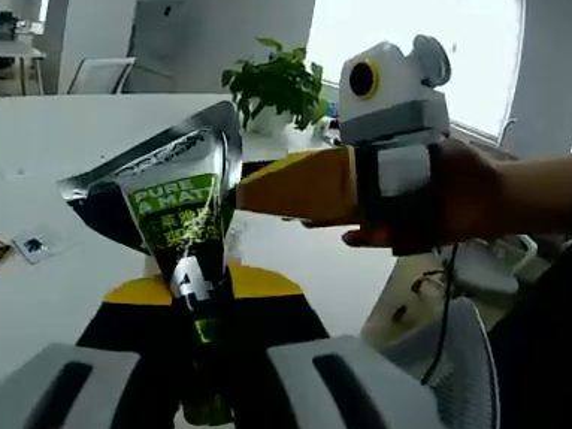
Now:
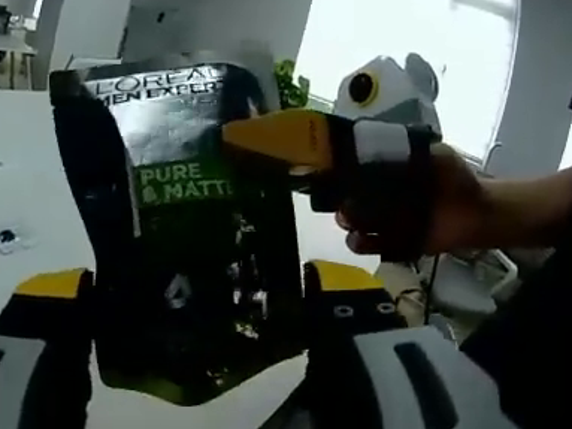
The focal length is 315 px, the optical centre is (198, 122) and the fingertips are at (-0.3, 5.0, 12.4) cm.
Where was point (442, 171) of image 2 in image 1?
[455, 165]
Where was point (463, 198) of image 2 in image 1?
[478, 188]
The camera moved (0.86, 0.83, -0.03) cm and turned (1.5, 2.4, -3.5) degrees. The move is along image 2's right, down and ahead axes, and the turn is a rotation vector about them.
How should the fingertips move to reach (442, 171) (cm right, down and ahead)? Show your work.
Same point in image 1: (455, 165)
Lens distortion: too large to triangulate
Depth by eye ≈ 14.8 cm
Right of the camera ≈ 14.9 cm
Down from the camera ≈ 3.0 cm
Offset = (right, down, depth) - fingertips = (14.9, 3.0, 14.8) - (-0.3, 5.0, 12.4) = (15.2, -2.0, 2.4) cm
Between the fingers? no
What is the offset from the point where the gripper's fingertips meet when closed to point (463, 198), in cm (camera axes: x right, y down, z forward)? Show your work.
Same point in image 1: (478, 188)
Lens distortion: too large to triangulate
Depth by eye ≈ 14.2 cm
Right of the camera ≈ 16.8 cm
Down from the camera ≈ 4.8 cm
Offset = (right, down, depth) - fingertips = (16.8, 4.8, 14.2) - (-0.3, 5.0, 12.4) = (17.1, -0.2, 1.8) cm
Between the fingers? no
